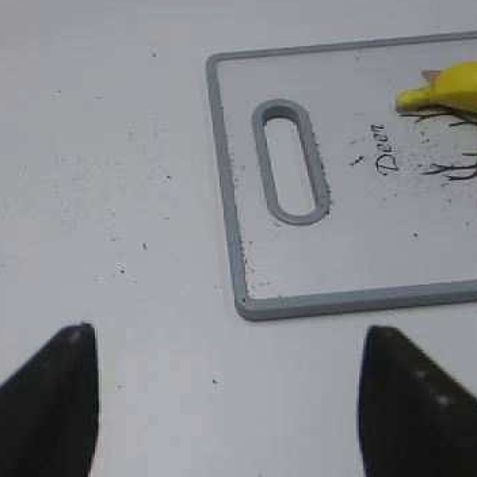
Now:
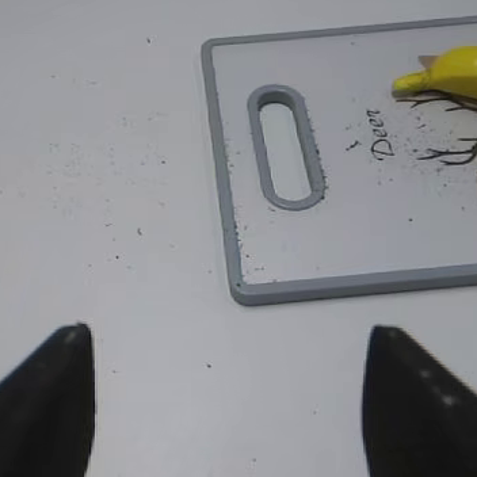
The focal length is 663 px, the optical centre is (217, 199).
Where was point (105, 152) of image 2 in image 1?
[110, 166]
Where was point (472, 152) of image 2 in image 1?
[476, 167]
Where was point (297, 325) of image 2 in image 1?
[302, 341]
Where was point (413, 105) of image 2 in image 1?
[418, 120]
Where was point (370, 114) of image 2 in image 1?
[374, 129]
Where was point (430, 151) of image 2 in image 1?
[434, 166]
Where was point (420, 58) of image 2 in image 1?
[424, 73]
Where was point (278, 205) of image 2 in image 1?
[283, 220]
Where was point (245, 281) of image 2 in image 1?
[251, 296]
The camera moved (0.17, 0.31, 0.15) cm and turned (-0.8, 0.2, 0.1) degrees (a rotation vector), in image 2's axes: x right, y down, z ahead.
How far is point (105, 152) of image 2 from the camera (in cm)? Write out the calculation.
In image 1: (110, 166)
Lens distortion: small
Without the rotation = (110, 166) rotated by (0.8, -0.2, -0.1) degrees = (107, 157)
Disparity in y = 157 - 152 = 5 px, too small to triangulate
Depth by eye ≈ 45.2 cm
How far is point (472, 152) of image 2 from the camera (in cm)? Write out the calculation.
In image 1: (476, 167)
Lens distortion: small
Without the rotation = (476, 167) rotated by (0.8, -0.2, -0.1) degrees = (473, 157)
Disparity in y = 157 - 152 = 5 px, too small to triangulate
Depth by eye ≈ 43.8 cm
